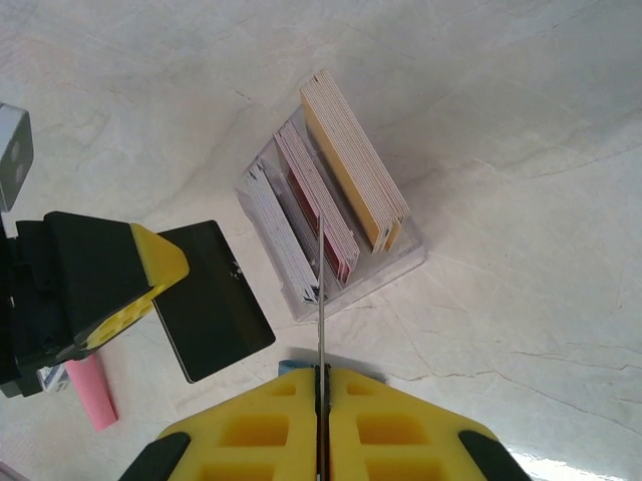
(1) Looking at this photo, what's the depth of the spot at 353,257?
A. 36.8 cm
B. 125.4 cm
C. 20.0 cm
D. 68.0 cm
Solution: C. 20.0 cm
(2) How far does the camera sit from the black card at 211,301?
A. 45.8 cm
B. 21.7 cm
C. 10.3 cm
D. 96.8 cm
Solution: B. 21.7 cm
(3) How far is the spot at 373,233 from where the picture was taken?
A. 33.8 cm
B. 19.2 cm
Solution: B. 19.2 cm
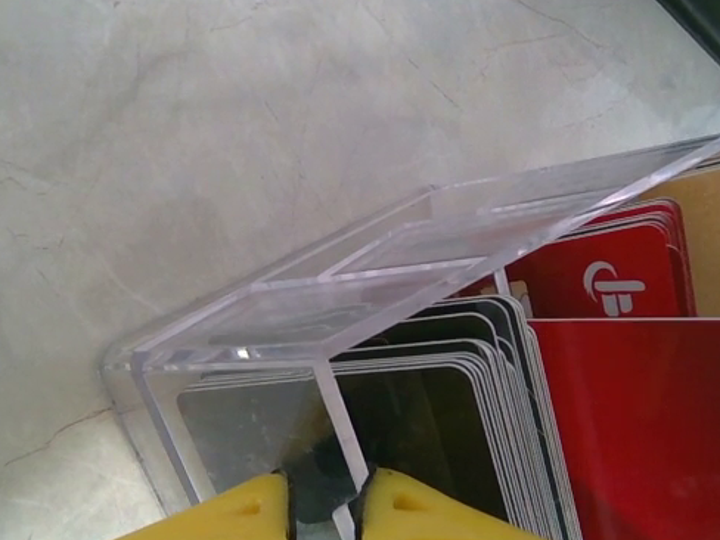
(4) Looking at this photo, what's the depth of the rack at 444,251?
A. 18.5 cm
B. 3.5 cm
C. 6.1 cm
D. 10.7 cm
Solution: D. 10.7 cm
(5) How far does the camera sit from the dark cards at 444,413?
A. 8.4 cm
B. 4.2 cm
C. 2.1 cm
D. 1.0 cm
Solution: A. 8.4 cm
(6) How far is the spot at 409,422 from where the picture was taken?
A. 8.7 cm
B. 50.0 cm
C. 15.6 cm
D. 27.9 cm
Solution: A. 8.7 cm
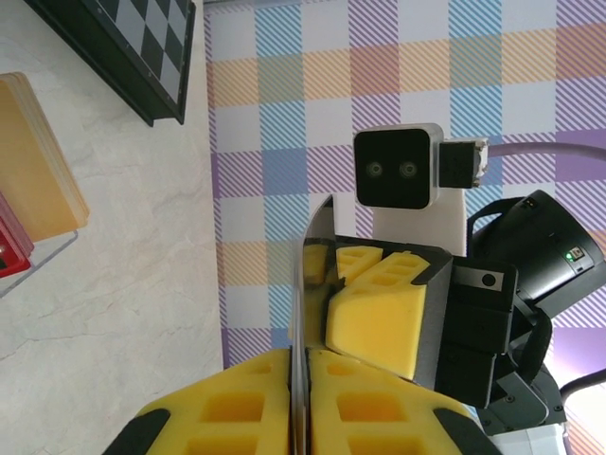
(7) Looking at this photo, what's the depth of the tan card at 33,161?
A. 13.3 cm
B. 19.3 cm
Solution: B. 19.3 cm
(8) How far does the camera sit from the spot at 288,217?
A. 108.5 cm
B. 48.8 cm
C. 72.8 cm
D. 161.8 cm
Solution: C. 72.8 cm
(9) How far is the spot at 378,51 from where the picture was taken?
A. 100.2 cm
B. 68.0 cm
Solution: B. 68.0 cm
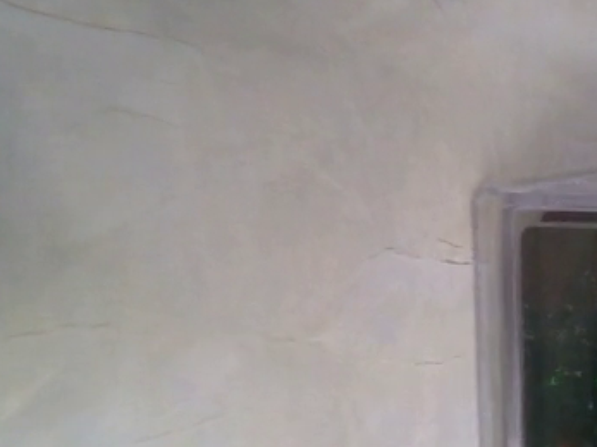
(10) Looking at this photo, what's the depth of the spot at 129,439?
A. 14.0 cm
B. 25.3 cm
Solution: A. 14.0 cm
(11) How far does the camera sit from the spot at 401,430?
A. 31.9 cm
B. 17.2 cm
Solution: B. 17.2 cm
(12) How far is the spot at 59,105 from where the picture was taken?
A. 12.9 cm
B. 6.3 cm
Solution: A. 12.9 cm
